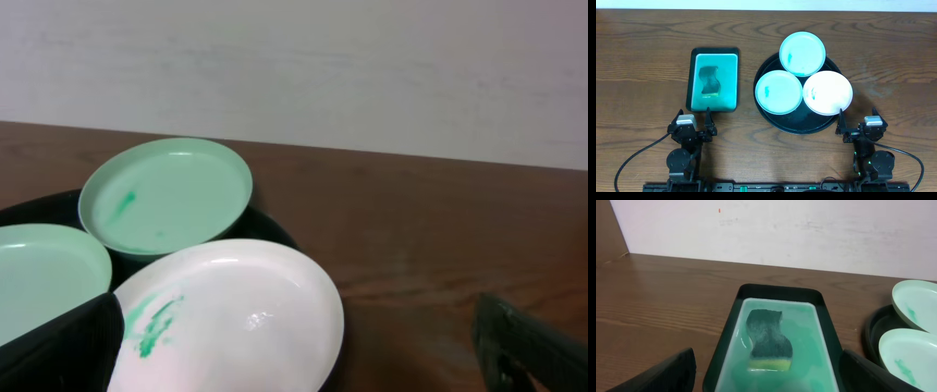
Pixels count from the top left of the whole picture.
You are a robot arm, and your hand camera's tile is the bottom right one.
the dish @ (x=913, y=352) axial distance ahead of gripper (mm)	163
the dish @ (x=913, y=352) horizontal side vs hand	right
